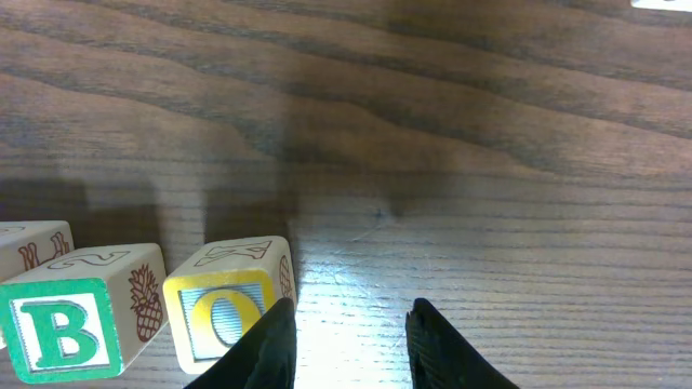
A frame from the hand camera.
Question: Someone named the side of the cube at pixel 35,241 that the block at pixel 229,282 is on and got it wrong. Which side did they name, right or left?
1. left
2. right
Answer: 1.

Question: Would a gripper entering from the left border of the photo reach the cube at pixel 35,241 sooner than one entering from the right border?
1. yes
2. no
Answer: 1.

